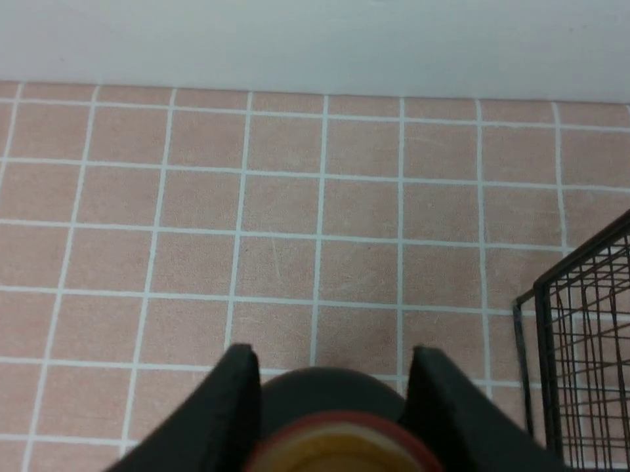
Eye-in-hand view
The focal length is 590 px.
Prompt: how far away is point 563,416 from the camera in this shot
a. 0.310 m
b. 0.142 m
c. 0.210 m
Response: a

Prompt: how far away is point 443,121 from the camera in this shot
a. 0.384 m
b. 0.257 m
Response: a

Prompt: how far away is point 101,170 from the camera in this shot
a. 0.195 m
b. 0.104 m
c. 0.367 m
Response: c

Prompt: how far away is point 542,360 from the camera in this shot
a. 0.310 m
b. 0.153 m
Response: a

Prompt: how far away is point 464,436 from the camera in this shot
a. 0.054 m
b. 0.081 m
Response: b

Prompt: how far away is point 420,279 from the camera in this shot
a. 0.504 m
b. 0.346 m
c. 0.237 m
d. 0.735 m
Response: b

